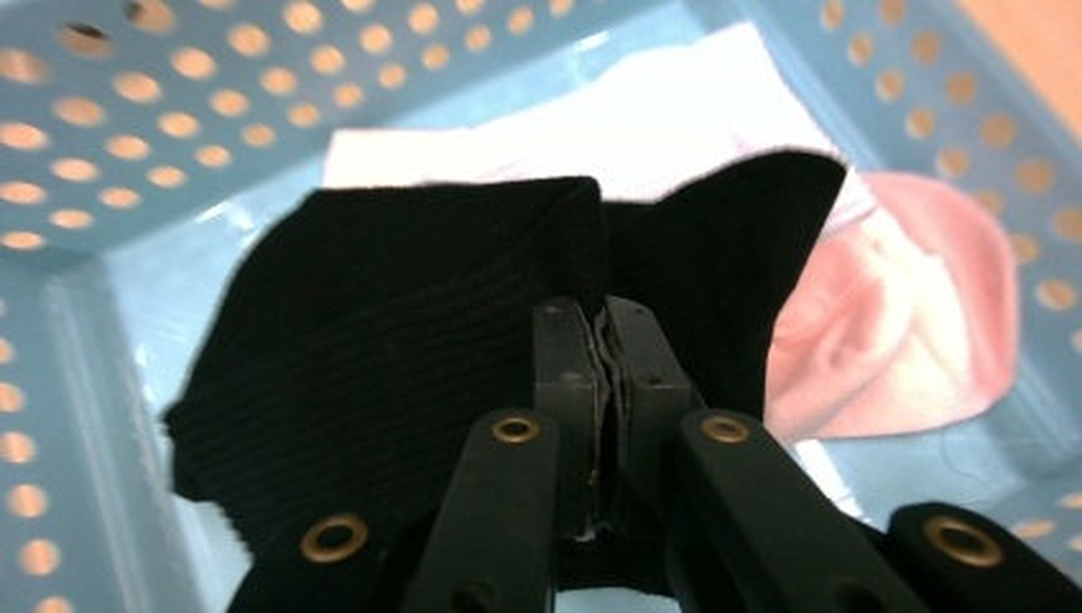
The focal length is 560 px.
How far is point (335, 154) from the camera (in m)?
0.18
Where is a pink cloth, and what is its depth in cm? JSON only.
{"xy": [896, 330], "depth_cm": 14.5}
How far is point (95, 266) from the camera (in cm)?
18.1
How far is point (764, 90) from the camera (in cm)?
15.6
